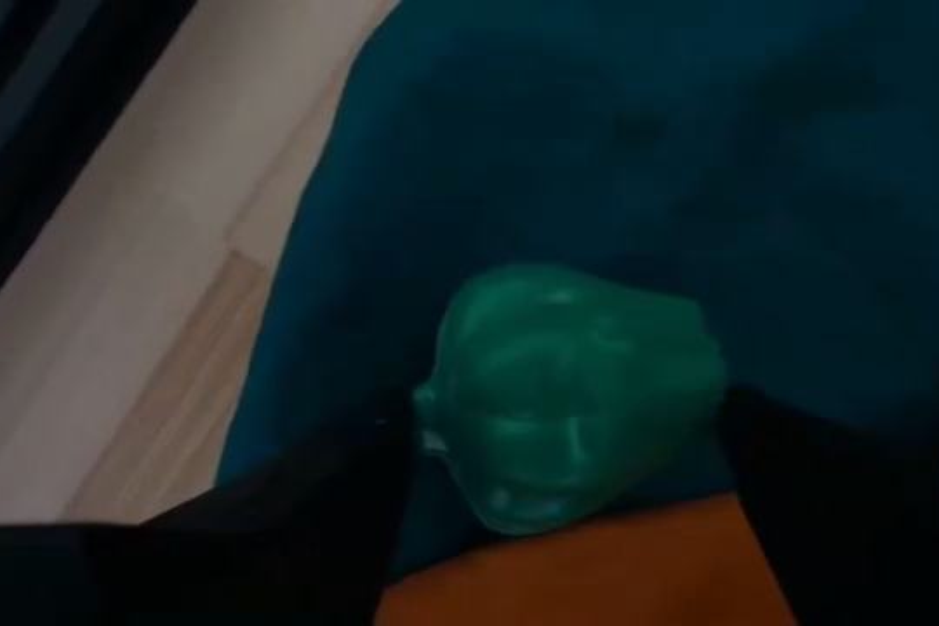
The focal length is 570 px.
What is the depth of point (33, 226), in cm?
12.2
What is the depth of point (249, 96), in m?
0.12
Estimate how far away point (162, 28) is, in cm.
11.7
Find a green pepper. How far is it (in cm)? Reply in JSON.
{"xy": [567, 409], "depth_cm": 9.1}
